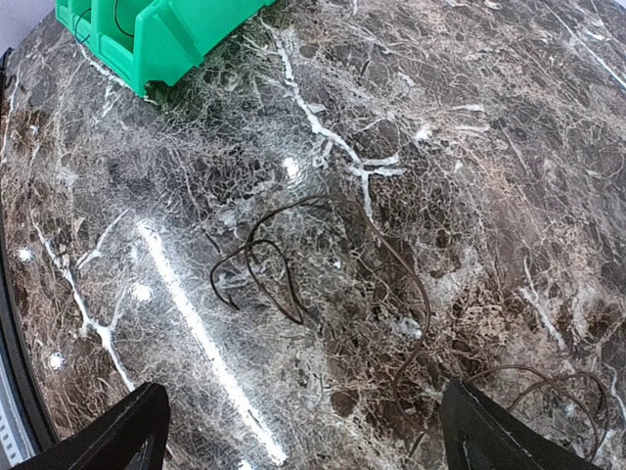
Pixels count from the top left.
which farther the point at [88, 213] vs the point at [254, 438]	the point at [88, 213]
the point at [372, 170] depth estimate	7.9 in
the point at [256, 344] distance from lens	7.5 in
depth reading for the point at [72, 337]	8.7 in
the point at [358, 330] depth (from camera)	7.1 in
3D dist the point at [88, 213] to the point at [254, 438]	8.7 in
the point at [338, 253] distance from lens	7.6 in
